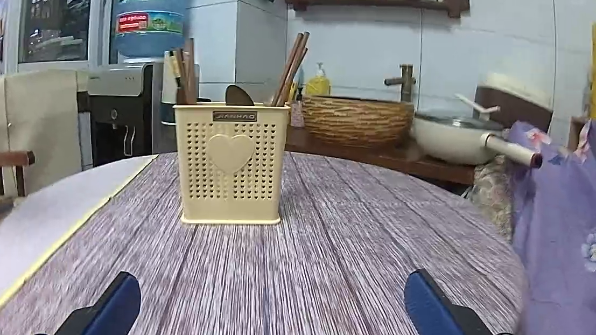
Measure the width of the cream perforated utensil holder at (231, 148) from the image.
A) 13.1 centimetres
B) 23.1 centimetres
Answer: A
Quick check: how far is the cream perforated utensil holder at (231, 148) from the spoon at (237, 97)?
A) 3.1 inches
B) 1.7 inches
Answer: A
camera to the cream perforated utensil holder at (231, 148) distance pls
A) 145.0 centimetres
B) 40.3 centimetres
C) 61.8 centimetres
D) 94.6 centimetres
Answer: B
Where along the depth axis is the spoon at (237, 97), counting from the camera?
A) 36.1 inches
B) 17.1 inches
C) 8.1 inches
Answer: B
